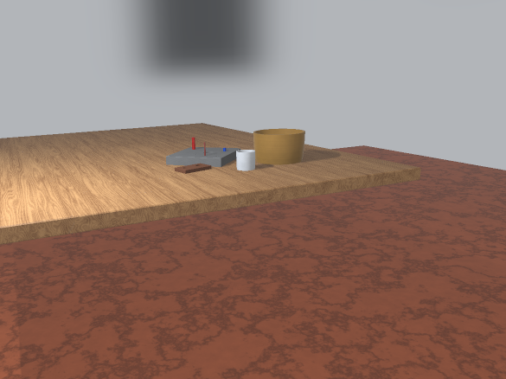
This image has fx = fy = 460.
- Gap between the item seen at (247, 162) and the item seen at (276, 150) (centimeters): 5.0
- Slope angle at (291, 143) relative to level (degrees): 87
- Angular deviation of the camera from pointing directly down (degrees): 76
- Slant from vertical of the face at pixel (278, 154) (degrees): 6
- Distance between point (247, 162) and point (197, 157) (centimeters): 14.8
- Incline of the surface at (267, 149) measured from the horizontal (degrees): 85
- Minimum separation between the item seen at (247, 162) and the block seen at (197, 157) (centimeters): 4.6
